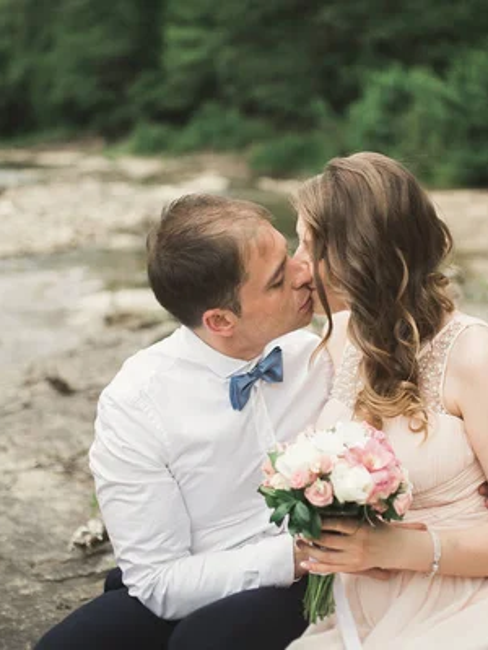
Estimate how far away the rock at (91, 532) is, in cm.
359.2
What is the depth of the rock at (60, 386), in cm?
565.2
